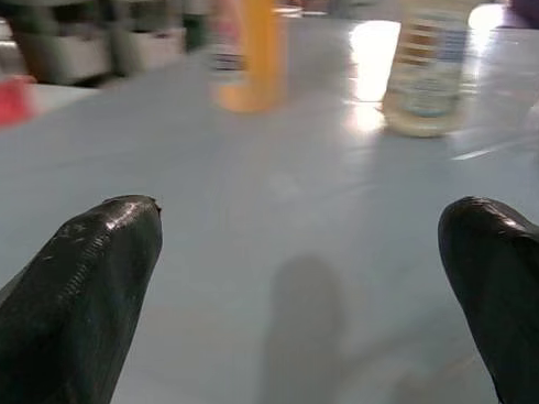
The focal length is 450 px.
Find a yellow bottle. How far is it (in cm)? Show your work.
Location: (243, 21)
Endpoints: (209, 22), (279, 18)
Size in the image = √((279 − 209)² + (22 − 18)²) = 70 px
True size ≈ 5.6 cm
Distance from the camera = focal length × true size / size in the image = 450 × 5.6 / 70 = 36.0 cm
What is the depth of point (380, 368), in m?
0.156
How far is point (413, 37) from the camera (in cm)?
29.8
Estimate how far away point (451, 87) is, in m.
0.306
